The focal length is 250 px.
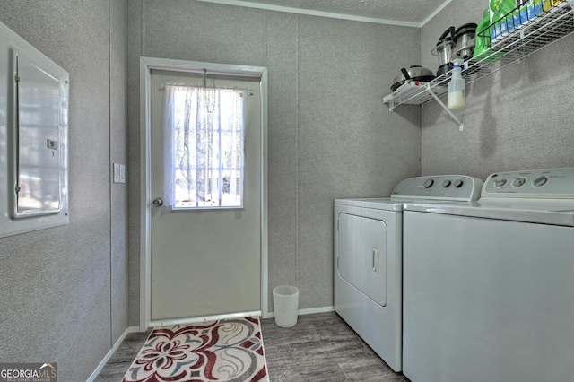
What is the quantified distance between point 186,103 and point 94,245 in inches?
44.5

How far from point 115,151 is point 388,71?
220 centimetres

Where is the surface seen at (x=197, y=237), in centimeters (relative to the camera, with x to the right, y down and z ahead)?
(-69, 36, 191)

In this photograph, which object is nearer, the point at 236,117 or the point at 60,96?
the point at 60,96

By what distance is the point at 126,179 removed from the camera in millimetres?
1747

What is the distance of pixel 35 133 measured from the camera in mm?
895

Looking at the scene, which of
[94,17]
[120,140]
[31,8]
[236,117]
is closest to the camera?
[31,8]

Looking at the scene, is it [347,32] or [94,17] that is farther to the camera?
[347,32]

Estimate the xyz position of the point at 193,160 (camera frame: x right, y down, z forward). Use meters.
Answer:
(-0.70, -0.23, 1.86)

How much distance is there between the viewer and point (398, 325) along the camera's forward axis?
1311mm

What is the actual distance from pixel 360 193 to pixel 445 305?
116 centimetres

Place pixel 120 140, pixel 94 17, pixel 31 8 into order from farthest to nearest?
pixel 120 140, pixel 94 17, pixel 31 8

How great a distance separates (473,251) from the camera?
93cm

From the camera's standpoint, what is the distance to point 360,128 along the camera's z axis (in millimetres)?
2104

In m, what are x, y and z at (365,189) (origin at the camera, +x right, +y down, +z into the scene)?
(0.67, -0.01, 2.12)

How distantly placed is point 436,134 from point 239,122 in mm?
1604

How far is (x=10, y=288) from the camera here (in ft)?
2.61

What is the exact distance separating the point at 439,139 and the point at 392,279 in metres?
1.30

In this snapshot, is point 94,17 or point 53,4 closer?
point 53,4

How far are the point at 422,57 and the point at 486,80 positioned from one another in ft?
2.44

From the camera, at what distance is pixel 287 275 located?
6.50 feet

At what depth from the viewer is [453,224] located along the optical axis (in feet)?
3.34

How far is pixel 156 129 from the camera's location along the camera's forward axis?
6.06ft
